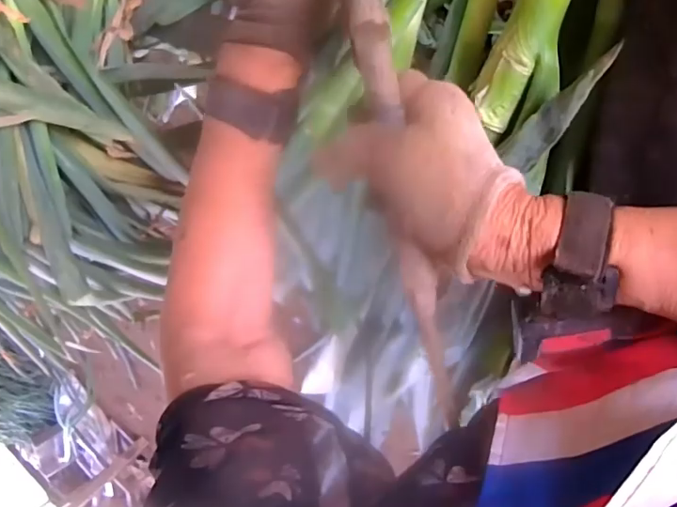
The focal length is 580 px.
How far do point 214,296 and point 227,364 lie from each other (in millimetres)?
45

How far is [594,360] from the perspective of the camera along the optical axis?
0.308 meters

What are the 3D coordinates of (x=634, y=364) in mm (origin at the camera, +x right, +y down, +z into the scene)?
(159, 67, 284)

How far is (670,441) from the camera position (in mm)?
192

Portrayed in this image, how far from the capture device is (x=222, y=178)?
36.3 centimetres

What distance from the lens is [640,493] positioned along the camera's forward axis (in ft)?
0.612

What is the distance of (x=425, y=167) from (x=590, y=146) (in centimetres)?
13.2

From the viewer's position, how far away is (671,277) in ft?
0.771

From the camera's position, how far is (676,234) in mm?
232

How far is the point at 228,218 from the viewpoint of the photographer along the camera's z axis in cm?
36.6

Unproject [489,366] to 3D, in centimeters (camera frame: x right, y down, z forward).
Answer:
(11.2, 8.8, 42.3)

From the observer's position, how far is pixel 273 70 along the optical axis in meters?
0.339

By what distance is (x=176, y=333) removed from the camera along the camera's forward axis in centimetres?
36.2

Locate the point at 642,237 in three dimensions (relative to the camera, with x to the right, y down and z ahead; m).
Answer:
(0.137, -0.003, 0.236)
